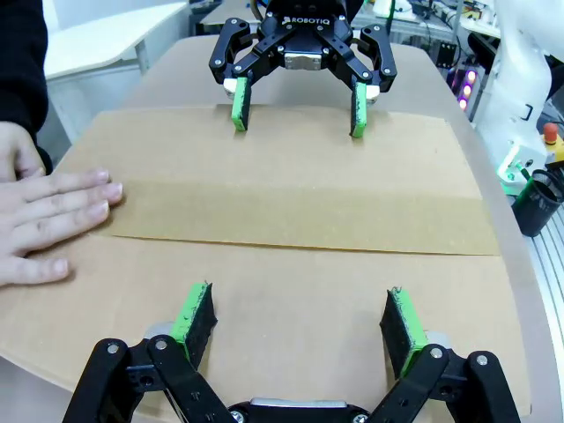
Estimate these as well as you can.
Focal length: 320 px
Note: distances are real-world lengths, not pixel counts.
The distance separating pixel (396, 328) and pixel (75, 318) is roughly 16 centimetres.
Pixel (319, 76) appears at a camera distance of 51 centimetres.
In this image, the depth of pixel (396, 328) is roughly 12 centimetres.
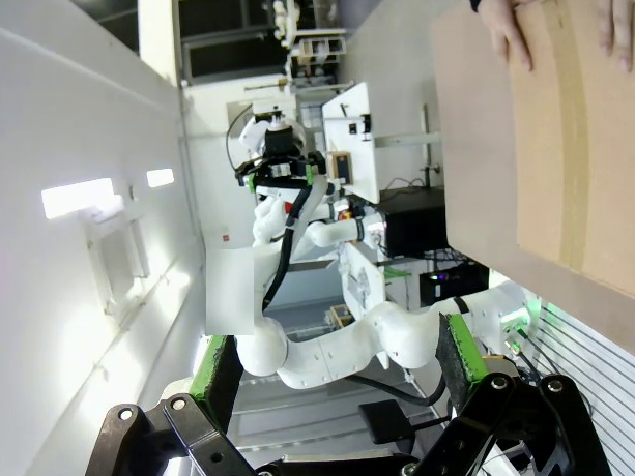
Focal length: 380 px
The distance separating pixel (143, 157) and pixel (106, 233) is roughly 117 centimetres.
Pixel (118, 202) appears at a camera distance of 298 centimetres.
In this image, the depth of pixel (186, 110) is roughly 498 centimetres.
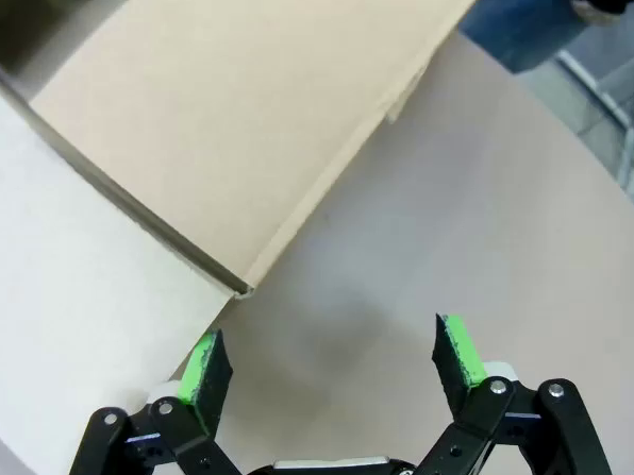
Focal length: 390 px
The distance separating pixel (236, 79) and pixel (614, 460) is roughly 46 centimetres.
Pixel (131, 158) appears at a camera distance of 14 centimetres.
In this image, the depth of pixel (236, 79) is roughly 15 centimetres.
